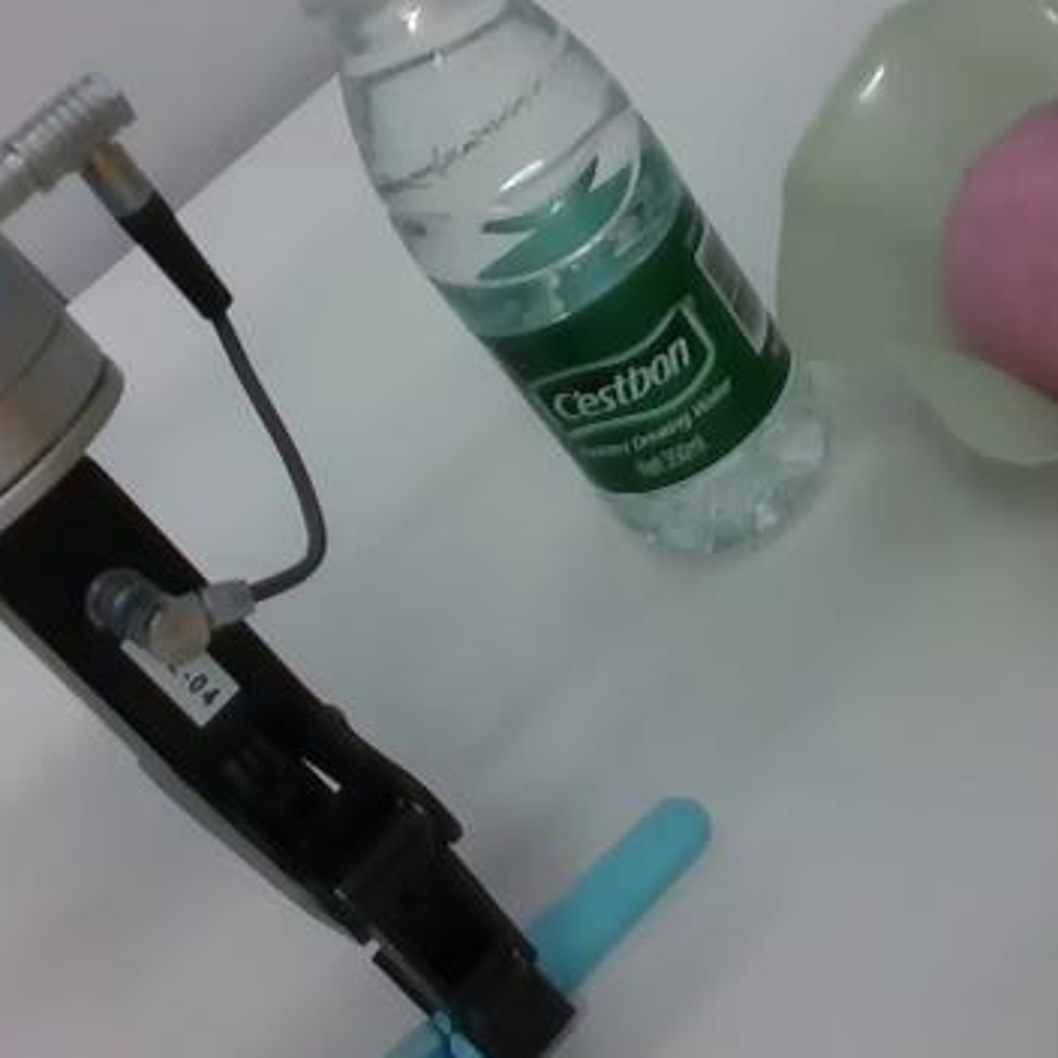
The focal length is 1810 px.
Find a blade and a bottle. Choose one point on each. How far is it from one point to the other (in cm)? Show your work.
Blade: at (617, 873), depth ≈ 37.8 cm
Bottle: at (581, 244), depth ≈ 38.1 cm
Offset in the image plane ≈ 13.1 cm
Depth offset = 38.1 - 37.8 = 0.3 cm
Total distance = √(offset in the image plane² + depth offset²) = √(13.1² + 0.3²) = 13.1 cm
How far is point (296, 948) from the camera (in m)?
0.422
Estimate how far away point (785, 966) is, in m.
0.347
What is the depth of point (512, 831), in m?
0.412
